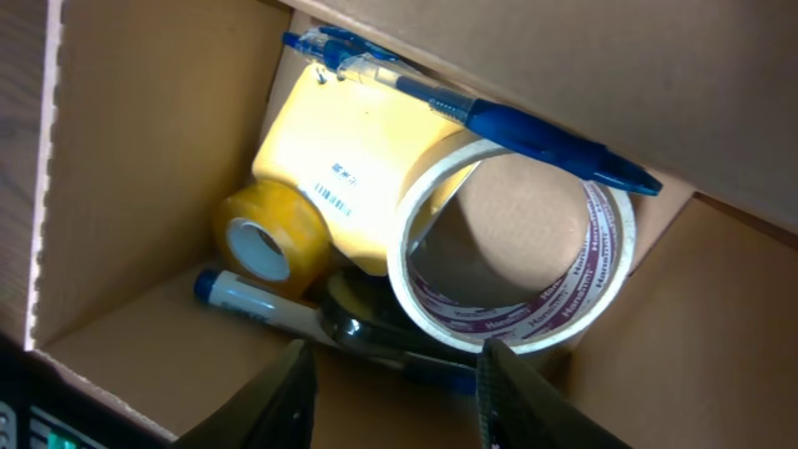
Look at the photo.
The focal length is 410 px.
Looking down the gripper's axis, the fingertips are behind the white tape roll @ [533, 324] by 2.4 in.
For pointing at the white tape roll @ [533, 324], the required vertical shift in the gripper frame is down.
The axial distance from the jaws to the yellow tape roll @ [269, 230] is 3.5 in.
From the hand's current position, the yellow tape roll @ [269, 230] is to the left.
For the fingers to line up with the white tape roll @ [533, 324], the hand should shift 2.2 in right.
